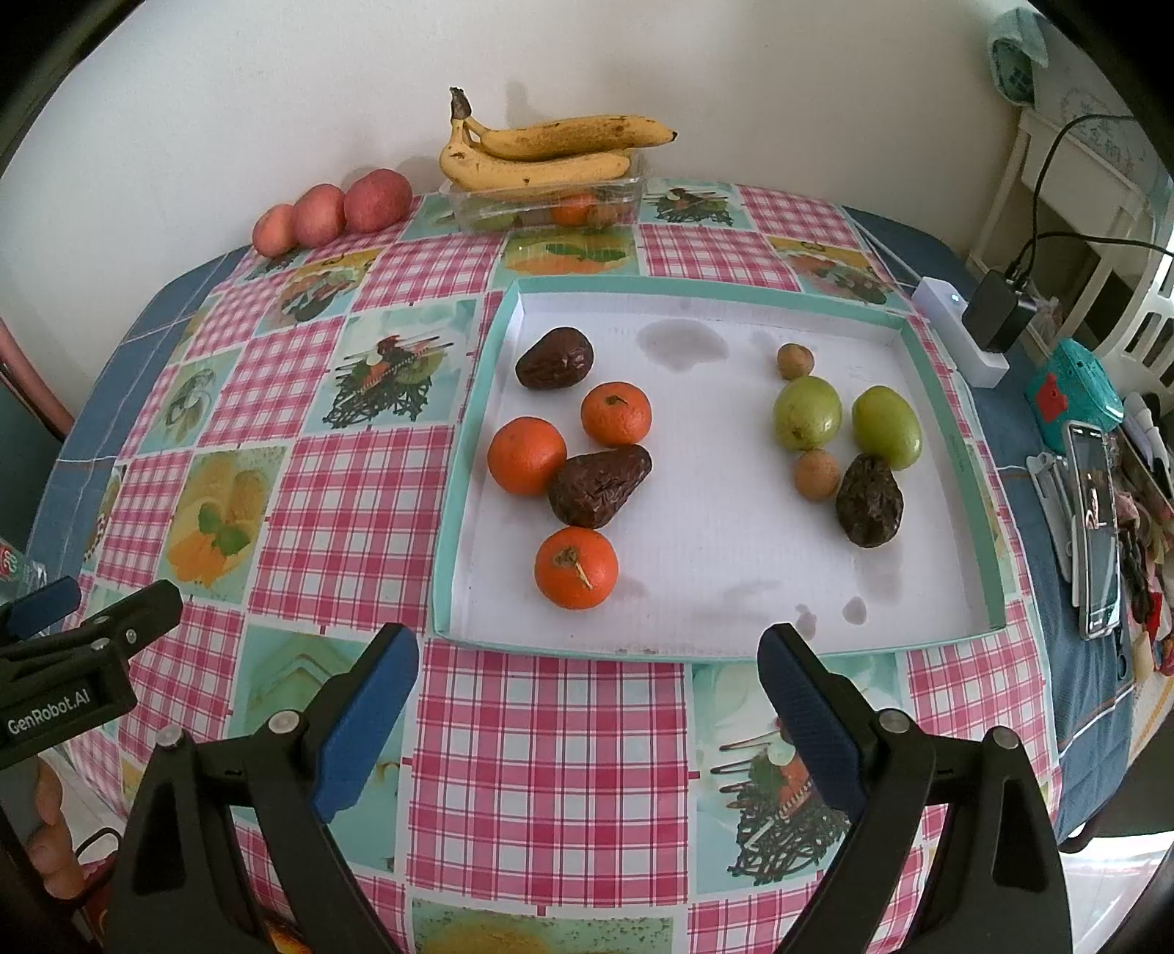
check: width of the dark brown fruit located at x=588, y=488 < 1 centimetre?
Nope.

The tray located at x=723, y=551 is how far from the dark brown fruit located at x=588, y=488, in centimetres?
roughly 7.5 centimetres

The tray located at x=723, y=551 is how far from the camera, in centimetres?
Looks like 21.4 centimetres.

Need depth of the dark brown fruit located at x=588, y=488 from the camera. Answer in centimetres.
About 20.1 centimetres from the camera.

